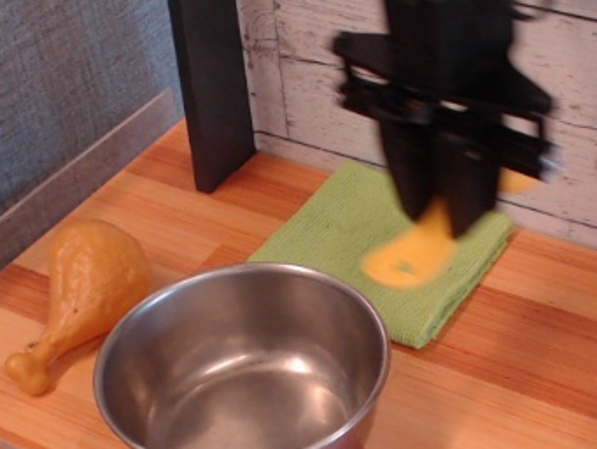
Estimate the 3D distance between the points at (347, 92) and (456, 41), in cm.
7.1
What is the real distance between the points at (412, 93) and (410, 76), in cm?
0.6
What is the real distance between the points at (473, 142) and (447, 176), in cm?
2.1
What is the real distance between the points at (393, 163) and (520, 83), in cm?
6.7
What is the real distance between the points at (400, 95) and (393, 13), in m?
0.04
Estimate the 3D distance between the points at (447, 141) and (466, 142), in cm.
0.9
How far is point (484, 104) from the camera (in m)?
0.38
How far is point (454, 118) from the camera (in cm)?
41.0
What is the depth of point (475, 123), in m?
0.40
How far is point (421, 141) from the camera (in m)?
0.43
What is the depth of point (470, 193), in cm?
41.3
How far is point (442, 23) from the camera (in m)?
0.37
